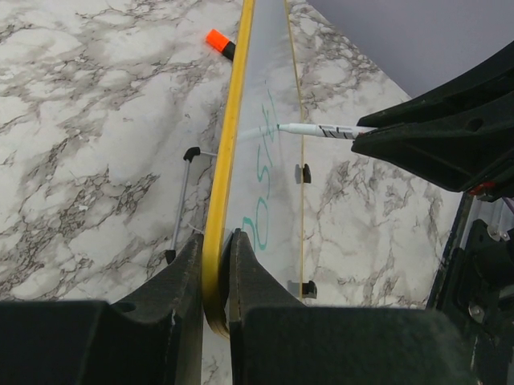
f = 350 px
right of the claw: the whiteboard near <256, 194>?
yes

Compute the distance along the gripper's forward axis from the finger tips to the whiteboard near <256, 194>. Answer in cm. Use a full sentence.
Along the tool axis, the whiteboard near <256, 194> sits beyond the tool tip by 4.1 centimetres.

